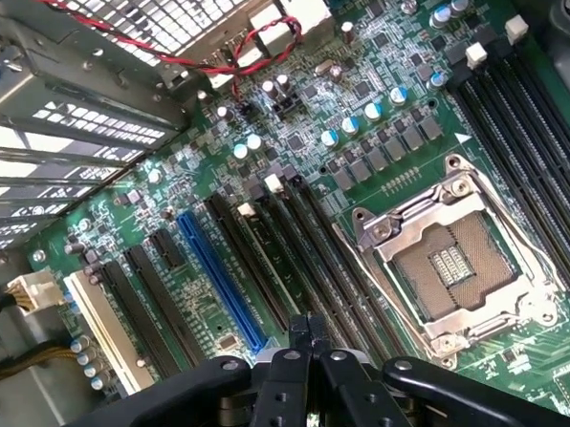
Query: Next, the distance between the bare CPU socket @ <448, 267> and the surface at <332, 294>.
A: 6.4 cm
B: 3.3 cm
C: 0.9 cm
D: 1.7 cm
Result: A
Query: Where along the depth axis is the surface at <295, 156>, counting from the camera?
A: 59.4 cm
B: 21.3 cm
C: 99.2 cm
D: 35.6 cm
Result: B
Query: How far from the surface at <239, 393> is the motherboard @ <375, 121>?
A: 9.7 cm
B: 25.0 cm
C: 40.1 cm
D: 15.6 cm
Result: D
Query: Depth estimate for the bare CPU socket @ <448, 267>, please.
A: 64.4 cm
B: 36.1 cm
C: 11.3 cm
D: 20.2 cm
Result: D
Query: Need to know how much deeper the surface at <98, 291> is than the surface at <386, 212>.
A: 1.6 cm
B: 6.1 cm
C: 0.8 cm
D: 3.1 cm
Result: D
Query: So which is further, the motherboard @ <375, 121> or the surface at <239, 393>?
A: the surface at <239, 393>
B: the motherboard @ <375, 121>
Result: B
